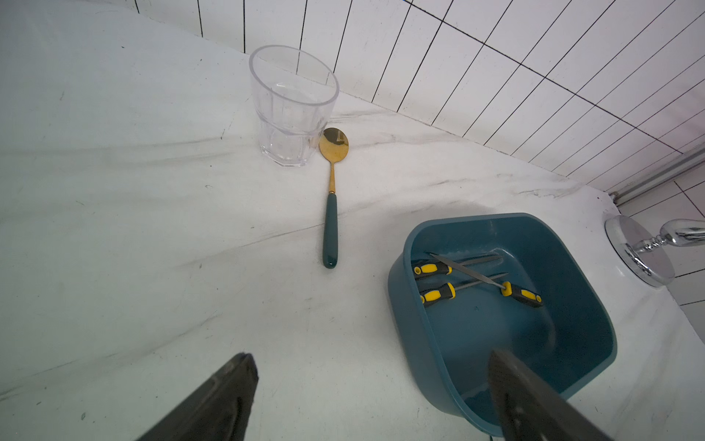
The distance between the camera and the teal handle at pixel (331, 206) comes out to 0.276 m.
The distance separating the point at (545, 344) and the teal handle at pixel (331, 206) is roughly 0.296 m.
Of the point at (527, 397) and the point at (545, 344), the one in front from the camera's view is the point at (527, 397).
